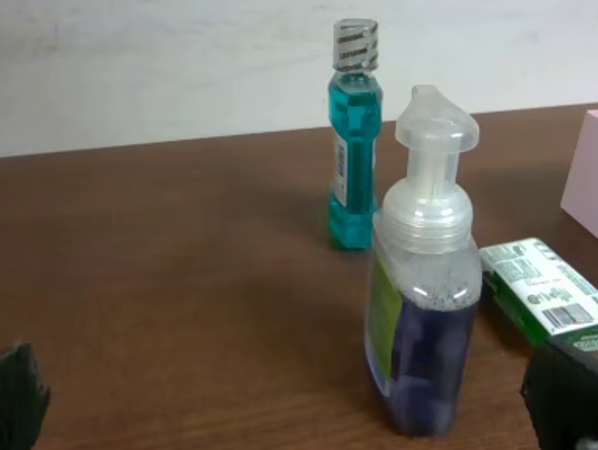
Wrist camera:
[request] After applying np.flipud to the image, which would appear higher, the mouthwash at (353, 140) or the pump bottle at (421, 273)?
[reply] The pump bottle.
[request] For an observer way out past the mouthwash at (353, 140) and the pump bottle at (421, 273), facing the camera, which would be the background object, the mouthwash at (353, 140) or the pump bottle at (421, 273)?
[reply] The pump bottle.
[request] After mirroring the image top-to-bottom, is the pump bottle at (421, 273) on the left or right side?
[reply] Right.
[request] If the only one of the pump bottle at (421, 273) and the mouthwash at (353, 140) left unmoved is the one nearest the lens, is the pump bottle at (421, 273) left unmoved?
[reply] Yes.
